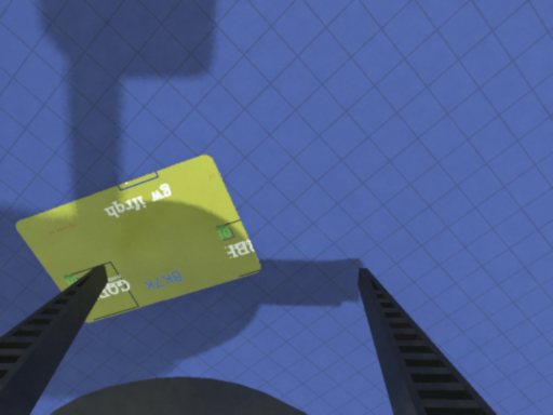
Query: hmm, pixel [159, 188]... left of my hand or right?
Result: left
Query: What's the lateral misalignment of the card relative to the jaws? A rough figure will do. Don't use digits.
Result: four centimetres to the left
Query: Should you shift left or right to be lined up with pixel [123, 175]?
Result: left
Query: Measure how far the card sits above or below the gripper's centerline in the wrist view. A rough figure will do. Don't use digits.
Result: one centimetre up
